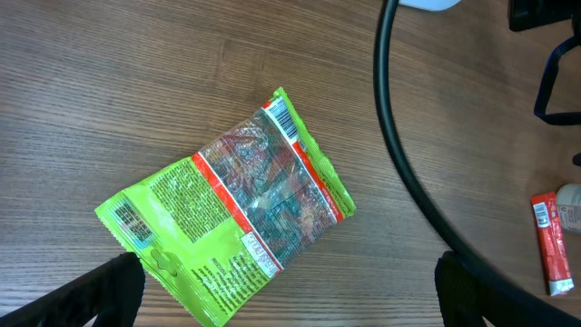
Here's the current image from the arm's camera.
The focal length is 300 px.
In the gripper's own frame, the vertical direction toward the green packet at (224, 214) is down.
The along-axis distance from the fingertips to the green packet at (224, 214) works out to 5.2 inches.
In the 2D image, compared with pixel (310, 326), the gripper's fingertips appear higher.
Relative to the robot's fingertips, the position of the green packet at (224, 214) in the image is higher.
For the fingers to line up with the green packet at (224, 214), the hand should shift 2.2 inches left.
